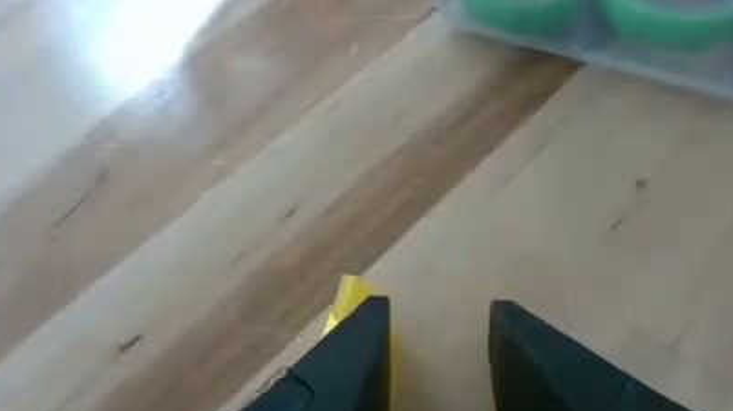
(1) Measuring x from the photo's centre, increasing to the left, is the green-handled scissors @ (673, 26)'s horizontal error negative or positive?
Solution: negative
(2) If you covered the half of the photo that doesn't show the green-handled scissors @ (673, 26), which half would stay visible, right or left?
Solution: right
